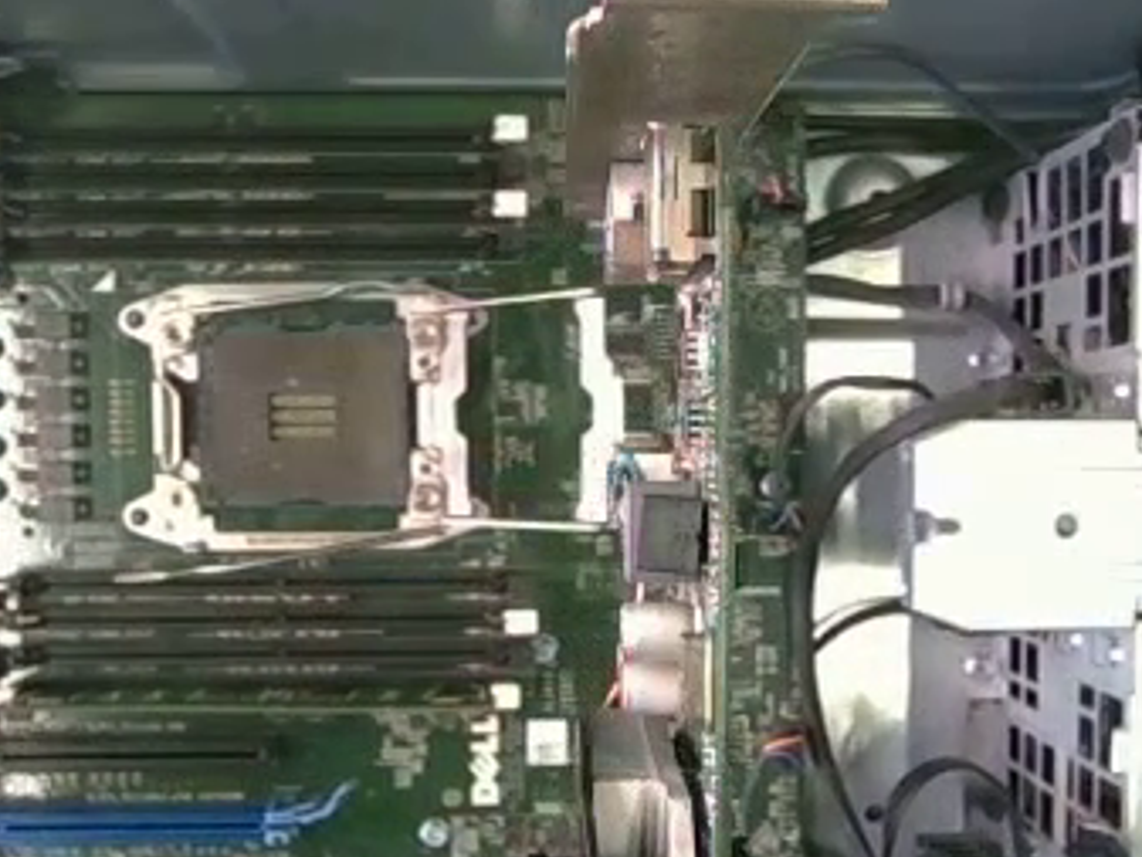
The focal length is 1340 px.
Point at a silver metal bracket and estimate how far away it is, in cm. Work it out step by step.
Location: (1055, 526)
Endpoints: (1092, 421), (1092, 628)
Apparent size = 628 − 421 = 207 px
True size ≈ 4.8 cm
Depth = focal length × true size / apparent size = 1340 × 4.8 / 207 = 31.1 cm
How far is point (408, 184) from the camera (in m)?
0.375
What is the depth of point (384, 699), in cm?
37.9
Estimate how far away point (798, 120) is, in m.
0.380
